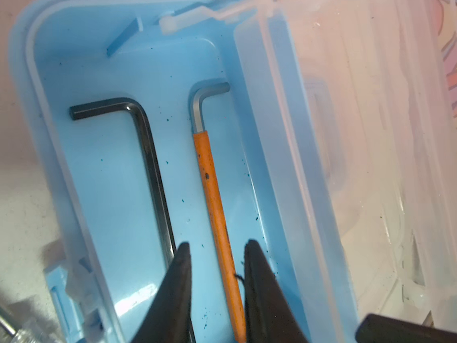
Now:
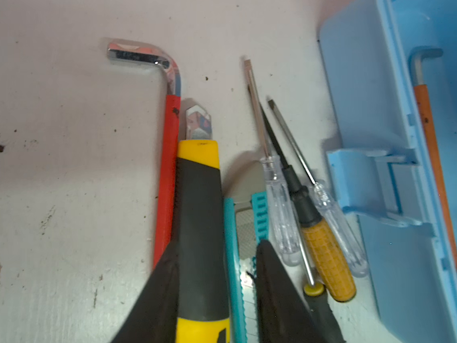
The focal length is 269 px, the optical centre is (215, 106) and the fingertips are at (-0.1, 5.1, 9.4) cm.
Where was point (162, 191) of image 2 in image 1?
out of view
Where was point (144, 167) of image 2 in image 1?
out of view
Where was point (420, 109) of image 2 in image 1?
[201, 164]
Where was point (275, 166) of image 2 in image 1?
out of view
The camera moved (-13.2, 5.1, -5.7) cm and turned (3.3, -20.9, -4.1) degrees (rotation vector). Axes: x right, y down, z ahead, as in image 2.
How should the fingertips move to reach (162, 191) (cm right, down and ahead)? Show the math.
Match in image 1: out of view, so can't triangulate
Estimated depth ≈ 17.7 cm
Right of the camera ≈ -3.5 cm
Down from the camera ≈ 5.3 cm
Offset = (right, down, depth) - fingertips = (-3.5, 5.3, 17.7) - (-0.1, 5.1, 9.4) = (-3.4, 0.2, 8.3) cm
Between the fingers? no
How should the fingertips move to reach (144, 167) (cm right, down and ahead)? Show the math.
Match in image 1: out of view, so can't triangulate
Estimated depth ≈ 18.5 cm
Right of the camera ≈ -4.9 cm
Down from the camera ≈ 3.9 cm
Offset = (right, down, depth) - fingertips = (-4.9, 3.9, 18.5) - (-0.1, 5.1, 9.4) = (-4.8, -1.2, 9.1) cm
Between the fingers? no
